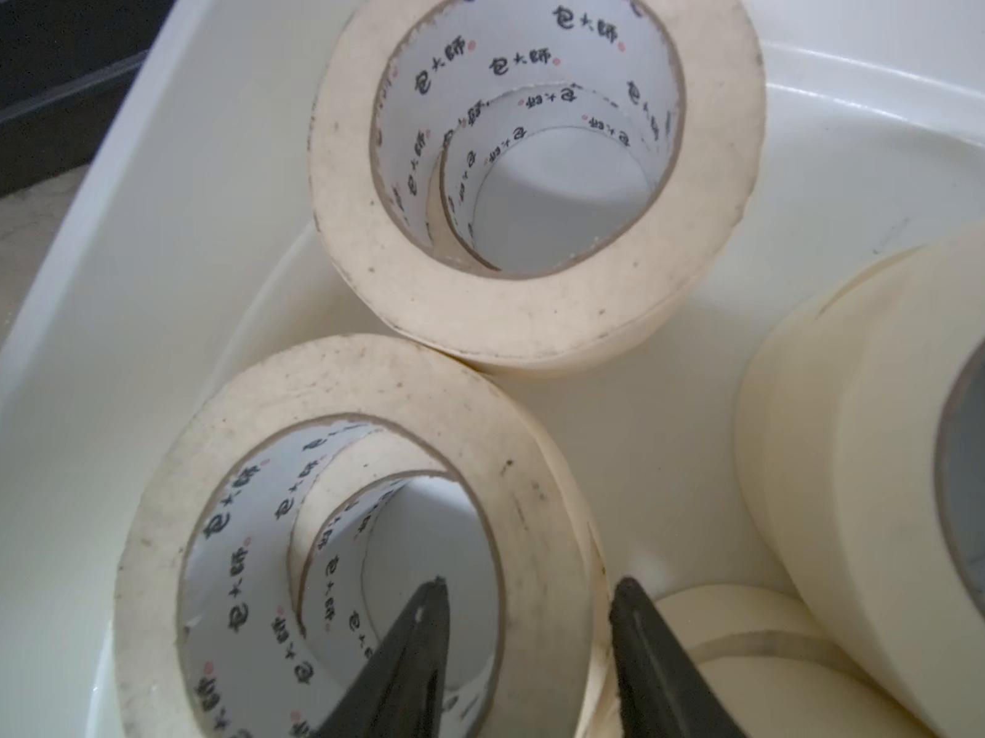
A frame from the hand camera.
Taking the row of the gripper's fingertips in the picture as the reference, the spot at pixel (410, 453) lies above it.
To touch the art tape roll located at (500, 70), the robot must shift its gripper 0.01 m left, 0.11 m up and 0.10 m forward.
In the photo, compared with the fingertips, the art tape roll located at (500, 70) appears higher.
